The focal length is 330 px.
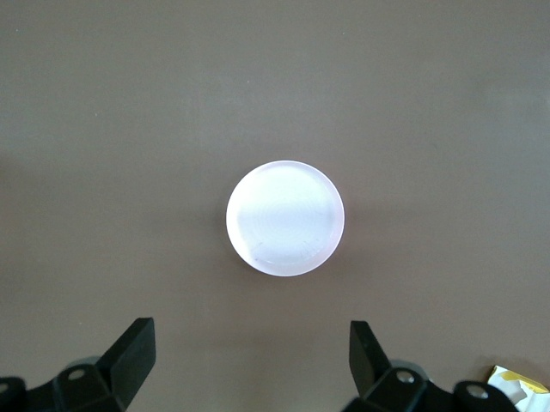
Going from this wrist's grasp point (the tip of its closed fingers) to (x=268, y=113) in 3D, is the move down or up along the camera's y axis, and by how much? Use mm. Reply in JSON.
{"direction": "up", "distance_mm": 206}

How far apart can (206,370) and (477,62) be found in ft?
2.21

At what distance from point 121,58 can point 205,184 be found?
0.750ft

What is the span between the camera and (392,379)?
0.10m

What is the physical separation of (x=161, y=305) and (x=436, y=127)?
21.08 inches

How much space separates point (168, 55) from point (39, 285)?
43.5cm

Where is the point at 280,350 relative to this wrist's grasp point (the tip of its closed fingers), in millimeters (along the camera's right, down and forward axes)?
(17, 189, 412)

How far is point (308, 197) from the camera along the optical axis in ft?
1.75

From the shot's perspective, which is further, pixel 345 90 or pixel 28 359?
pixel 28 359

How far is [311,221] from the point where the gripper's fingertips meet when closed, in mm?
383

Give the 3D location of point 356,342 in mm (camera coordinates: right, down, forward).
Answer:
(33, 55, 136)

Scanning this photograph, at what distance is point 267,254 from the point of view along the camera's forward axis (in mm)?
547

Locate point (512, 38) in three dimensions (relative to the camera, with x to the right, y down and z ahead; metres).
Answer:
(0.361, -0.259, 0.505)

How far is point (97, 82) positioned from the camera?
508 mm

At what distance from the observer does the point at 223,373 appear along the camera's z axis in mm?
581

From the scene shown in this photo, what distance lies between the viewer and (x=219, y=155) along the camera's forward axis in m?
0.53

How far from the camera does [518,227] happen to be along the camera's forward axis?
54.9 cm

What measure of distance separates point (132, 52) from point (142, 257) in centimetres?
32.3

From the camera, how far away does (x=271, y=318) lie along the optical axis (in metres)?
0.57

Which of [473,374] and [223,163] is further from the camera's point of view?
[473,374]

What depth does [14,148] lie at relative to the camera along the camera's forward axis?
520 millimetres

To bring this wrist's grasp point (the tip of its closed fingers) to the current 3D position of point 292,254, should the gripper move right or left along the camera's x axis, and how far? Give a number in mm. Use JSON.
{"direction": "right", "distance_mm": 37}

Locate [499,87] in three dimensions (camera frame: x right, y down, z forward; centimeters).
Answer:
(34.9, -18.7, 51.5)

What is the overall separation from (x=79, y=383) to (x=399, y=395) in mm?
95

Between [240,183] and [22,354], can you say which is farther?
[22,354]
